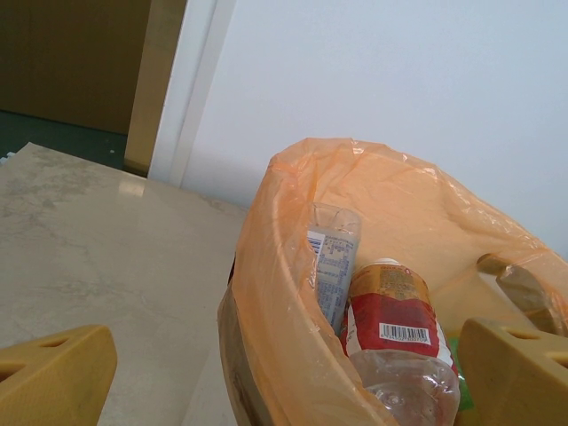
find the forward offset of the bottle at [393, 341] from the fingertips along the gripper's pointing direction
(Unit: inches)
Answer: It's 2.3 in.
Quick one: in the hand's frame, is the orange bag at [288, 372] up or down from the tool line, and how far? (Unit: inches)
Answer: Move 1.2 in down.
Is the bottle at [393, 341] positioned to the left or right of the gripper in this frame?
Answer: The bottle at [393, 341]? right.
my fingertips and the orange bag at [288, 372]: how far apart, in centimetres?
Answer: 3.4 cm away.
